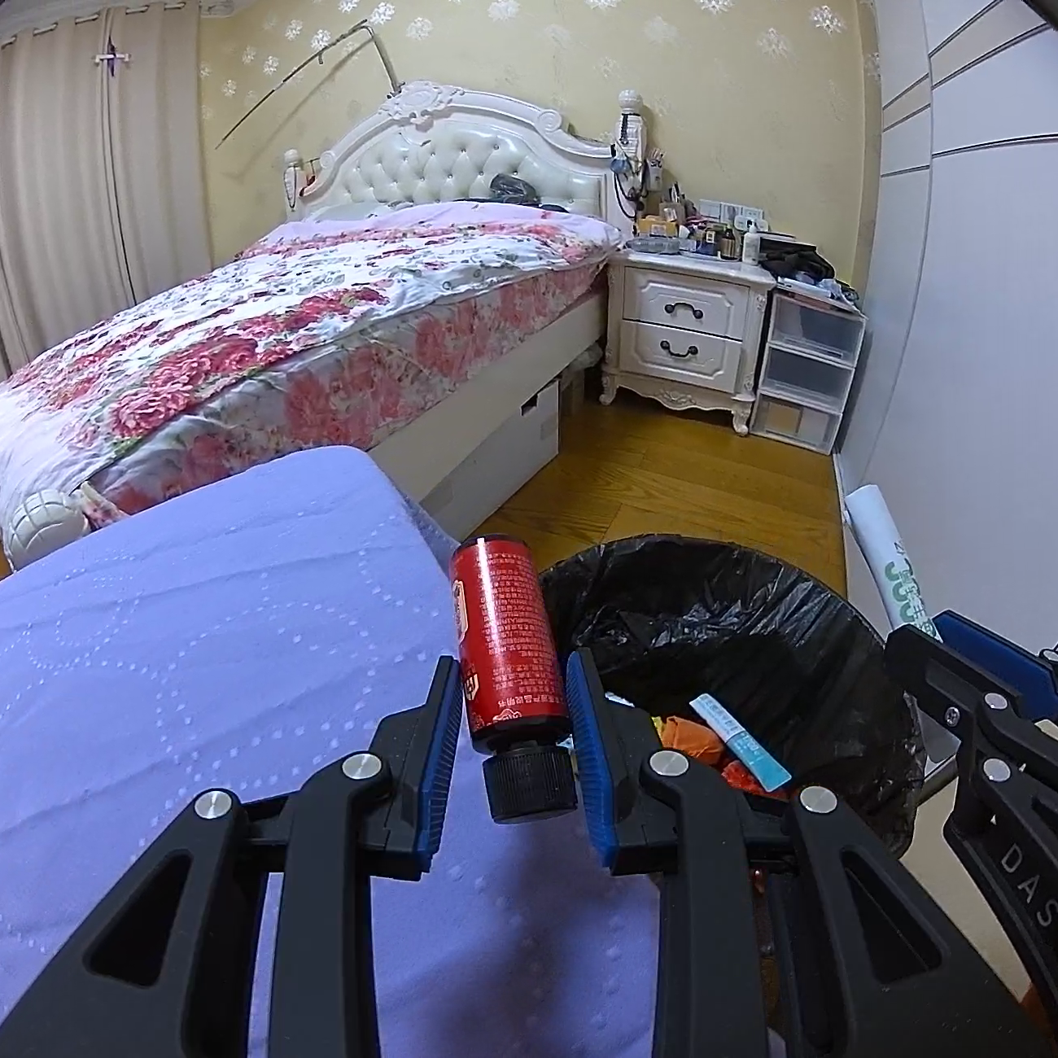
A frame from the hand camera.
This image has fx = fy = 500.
Prompt: To list the white tube at (870, 519) ahead of the black cap at (531, 780) when naming things across the image from one edge to the other, which edge, left or right, do you begin at?
Response: right

Prompt: Working left-to-right across the frame, which of the white tube at (870, 519) and the red cylinder at (517, 714) gets handled last, the white tube at (870, 519) or the red cylinder at (517, 714)?
Response: the white tube

Prompt: To get rid of the part of the purple cover at (237, 633) with a single half-width crop, which side should I cut away, right or left?
Response: left

